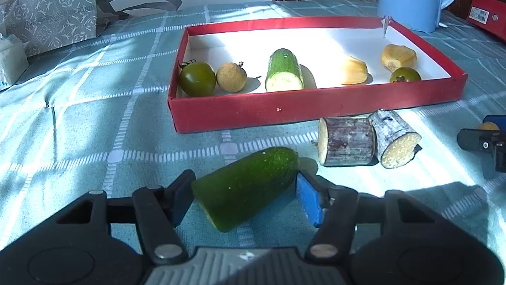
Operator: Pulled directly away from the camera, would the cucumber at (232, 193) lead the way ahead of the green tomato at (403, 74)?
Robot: no
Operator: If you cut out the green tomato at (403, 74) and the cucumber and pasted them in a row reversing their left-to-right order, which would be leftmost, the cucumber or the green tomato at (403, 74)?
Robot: the green tomato
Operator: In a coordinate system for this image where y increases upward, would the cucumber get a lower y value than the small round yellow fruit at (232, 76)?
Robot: yes
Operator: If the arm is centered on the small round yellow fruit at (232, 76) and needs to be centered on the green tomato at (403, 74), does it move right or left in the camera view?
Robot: right
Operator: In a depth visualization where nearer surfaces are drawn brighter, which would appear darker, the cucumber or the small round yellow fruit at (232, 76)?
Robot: the small round yellow fruit
